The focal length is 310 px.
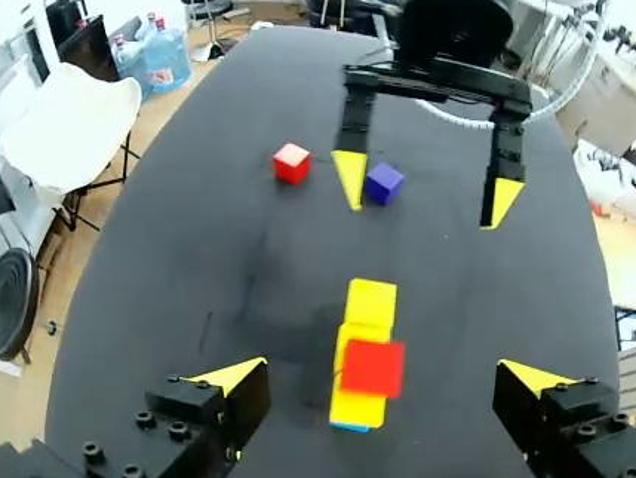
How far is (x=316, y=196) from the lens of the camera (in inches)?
13.89

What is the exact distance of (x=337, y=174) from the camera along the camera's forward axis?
0.370 meters

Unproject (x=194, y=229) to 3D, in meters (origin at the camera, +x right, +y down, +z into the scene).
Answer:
(-0.137, -0.011, 0.328)

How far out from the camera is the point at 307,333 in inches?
10.89

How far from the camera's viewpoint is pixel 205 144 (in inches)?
15.46

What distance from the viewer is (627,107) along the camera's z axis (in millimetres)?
999

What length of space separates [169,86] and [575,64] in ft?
9.081

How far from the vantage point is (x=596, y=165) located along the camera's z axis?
1.271m

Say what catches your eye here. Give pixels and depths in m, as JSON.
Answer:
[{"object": "loose red cube", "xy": [292, 162], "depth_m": 0.337}, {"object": "stacked red cube", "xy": [374, 367], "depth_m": 0.152}]

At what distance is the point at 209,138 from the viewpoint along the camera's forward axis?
15.68 inches

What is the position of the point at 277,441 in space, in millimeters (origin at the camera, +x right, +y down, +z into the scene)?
(-43, 171, 227)

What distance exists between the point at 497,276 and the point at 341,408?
0.794 feet

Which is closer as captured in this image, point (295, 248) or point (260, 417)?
point (260, 417)

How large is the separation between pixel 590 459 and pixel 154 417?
102 mm

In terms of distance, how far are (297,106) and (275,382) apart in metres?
0.368

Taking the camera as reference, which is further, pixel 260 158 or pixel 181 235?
pixel 260 158

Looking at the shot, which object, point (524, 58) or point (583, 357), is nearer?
point (583, 357)

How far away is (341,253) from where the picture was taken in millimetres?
318
